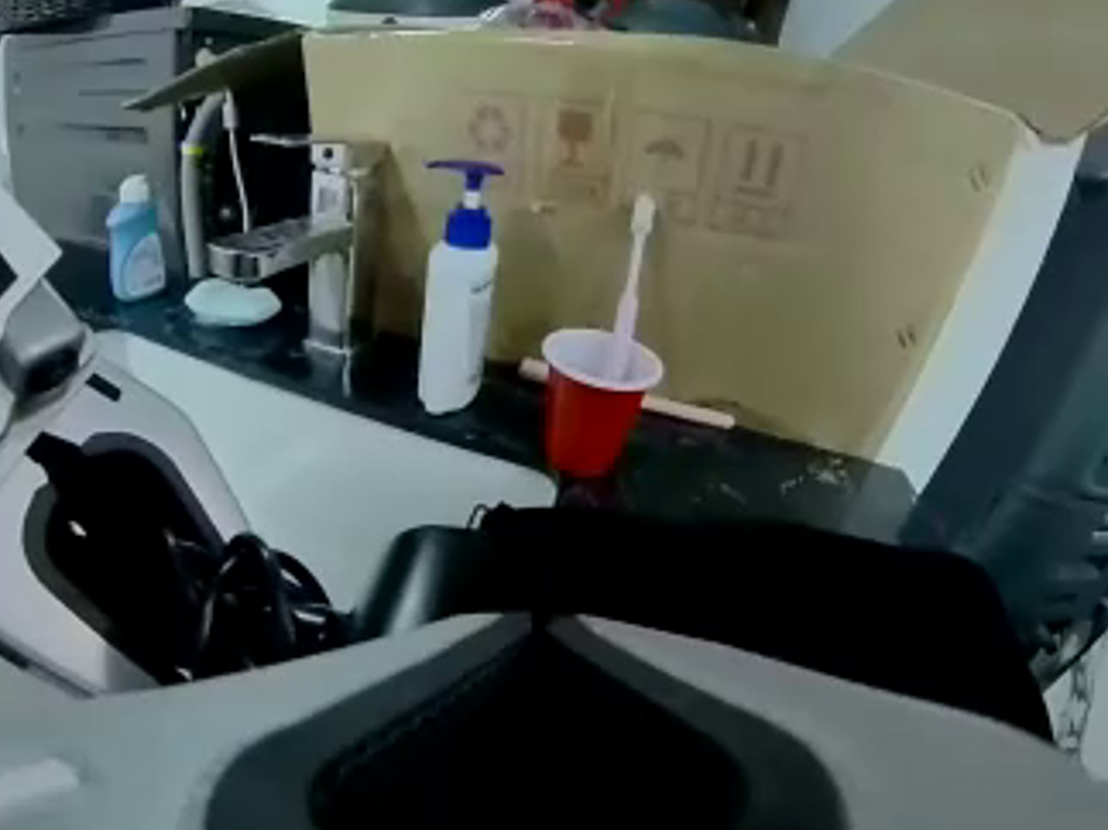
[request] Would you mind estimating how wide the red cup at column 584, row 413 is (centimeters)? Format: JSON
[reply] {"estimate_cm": 5.6}
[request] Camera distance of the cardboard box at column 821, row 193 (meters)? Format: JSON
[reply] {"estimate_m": 0.302}
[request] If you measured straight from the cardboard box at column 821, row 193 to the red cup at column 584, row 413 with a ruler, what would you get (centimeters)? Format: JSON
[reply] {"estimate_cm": 20.7}
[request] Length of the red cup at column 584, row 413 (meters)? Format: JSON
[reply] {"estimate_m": 0.094}
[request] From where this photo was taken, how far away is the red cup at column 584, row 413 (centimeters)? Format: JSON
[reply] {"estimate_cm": 30.6}
